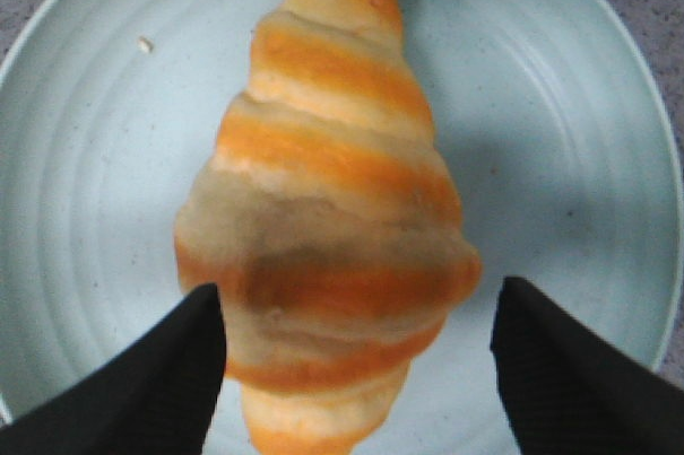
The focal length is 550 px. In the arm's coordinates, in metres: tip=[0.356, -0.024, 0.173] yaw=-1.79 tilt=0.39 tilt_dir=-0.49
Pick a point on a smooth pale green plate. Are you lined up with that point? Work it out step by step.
Smooth pale green plate: at (556, 143)
Going straight down, the gripper lands at: (362, 307)
Offset right in the image ≈ 0.073 m
Offset up in the image ≈ 0.040 m
Image right, in the arm's axes = (cos(yaw), sin(yaw)) = (cos(-1.79), sin(-1.79)) = (-0.217, -0.976)
Image up, in the arm's axes = (-sin(yaw), cos(yaw)) = (0.976, -0.217)
Move = offset right · image right + offset up · image up = 0.073 · (-0.217, -0.976) + 0.040 · (0.976, -0.217) = (0.023, -0.080) m
Goal = tip + move = (0.356, -0.024) + (0.023, -0.080) = (0.379, -0.104) m
Distance to move = √(0.023² + (-0.080)²) = 0.083 m
Lined up (within 0.02 m)? 0.083 ≥ 0.02, so no
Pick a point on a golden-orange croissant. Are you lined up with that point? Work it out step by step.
Golden-orange croissant: at (320, 217)
Going straight down, the gripper lands at: (362, 307)
Offset right in the image ≈ -0.009 m
Offset up in the image ≈ 0.022 m
Image right, in the arm's axes = (cos(yaw), sin(yaw)) = (cos(-1.79), sin(-1.79)) = (-0.217, -0.976)
Image up, in the arm's axes = (-sin(yaw), cos(yaw)) = (0.976, -0.217)
Move = offset right · image right + offset up · image up = -0.009 · (-0.217, -0.976) + 0.022 · (0.976, -0.217) = (0.023, 0.004) m
Goal = tip + move = (0.356, -0.024) + (0.023, 0.004) = (0.379, -0.020) m
Distance to move = √(0.023² + 0.004²) = 0.023 m
Lined up (within 0.02 m)? 0.023 ≥ 0.02, so no
